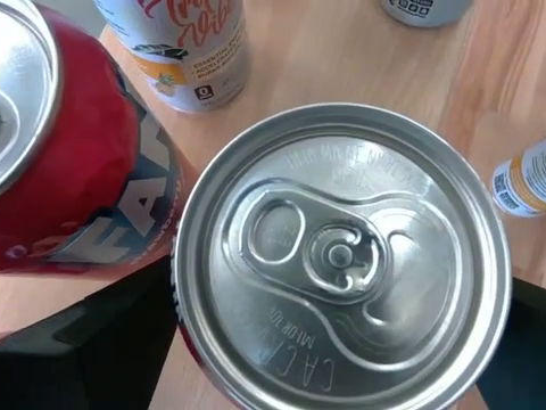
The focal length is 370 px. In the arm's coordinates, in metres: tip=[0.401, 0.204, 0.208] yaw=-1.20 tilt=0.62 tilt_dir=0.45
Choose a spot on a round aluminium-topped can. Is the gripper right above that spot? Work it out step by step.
Round aluminium-topped can: at (339, 257)
Spot straight below the gripper: (310, 272)
Offset right in the picture ≈ 0.004 m
Offset up in the picture ≈ -0.001 m
Picture right, in the arm's axes = (cos(yaw), sin(yaw)) = (cos(-1.20), sin(-1.20)) = (0.362, -0.932)
Picture up, in the arm's axes = (-sin(yaw), cos(yaw)) = (0.932, 0.362)
Move = offset right · picture right + offset up · picture up = 0.004 · (0.362, -0.932) + (-0.001) · (0.932, 0.362) = (0.001, -0.004) m
Goal = tip + move = (0.401, 0.204) + (0.001, -0.004) = (0.402, 0.200) m
Distance to move = √(0.001² + (-0.004)²) = 0.004 m
Lined up (within 0.02 m)? 0.004 < 0.02, so yes
